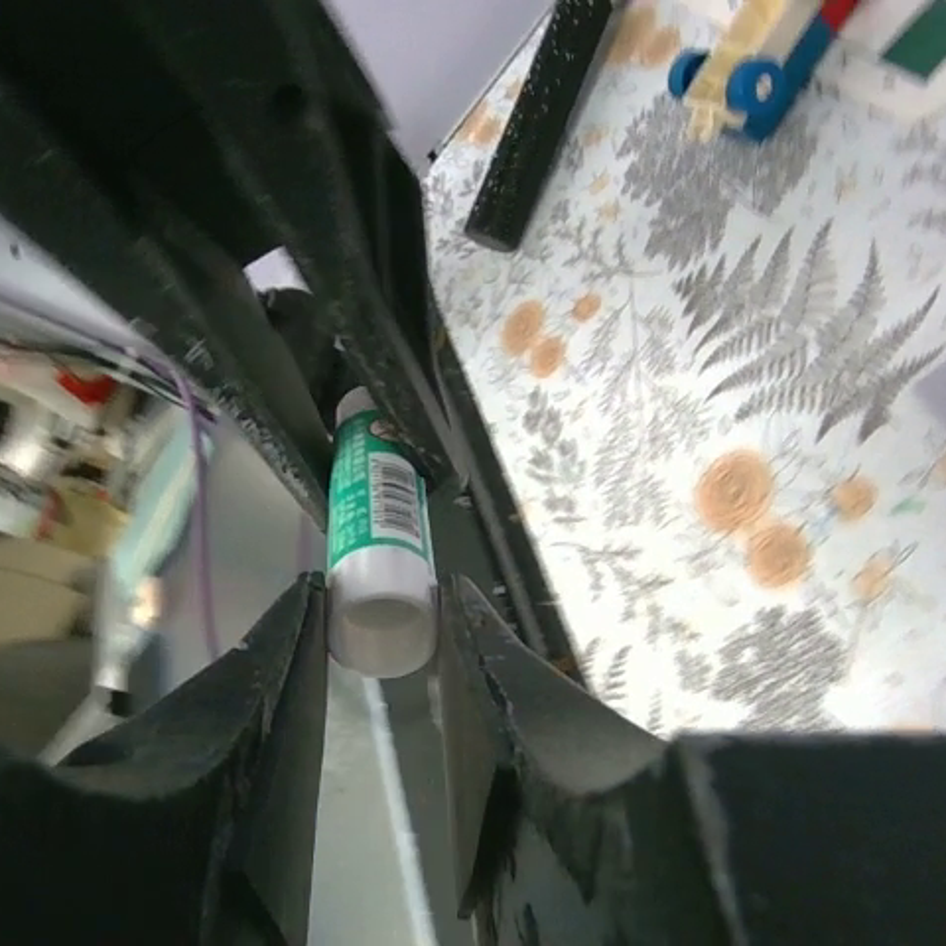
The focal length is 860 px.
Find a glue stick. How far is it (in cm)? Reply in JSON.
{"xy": [383, 625], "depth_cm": 13.9}
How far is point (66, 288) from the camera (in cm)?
86.9
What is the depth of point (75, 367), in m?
1.114
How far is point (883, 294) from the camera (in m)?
0.377
